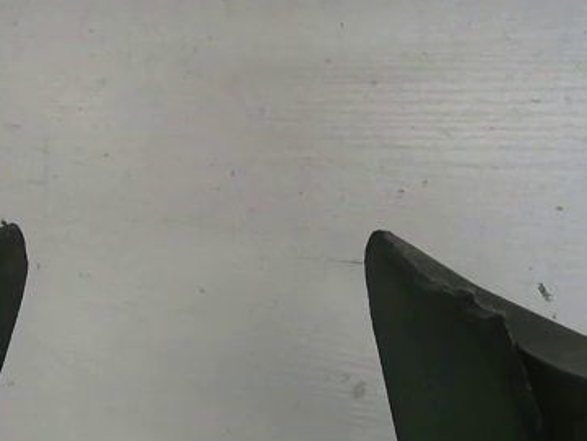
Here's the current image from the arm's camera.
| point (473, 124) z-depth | 11.0 inches |
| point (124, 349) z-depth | 12.7 inches |
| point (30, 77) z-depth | 13.2 inches |
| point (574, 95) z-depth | 10.6 inches |
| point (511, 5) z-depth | 10.8 inches |
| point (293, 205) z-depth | 11.8 inches |
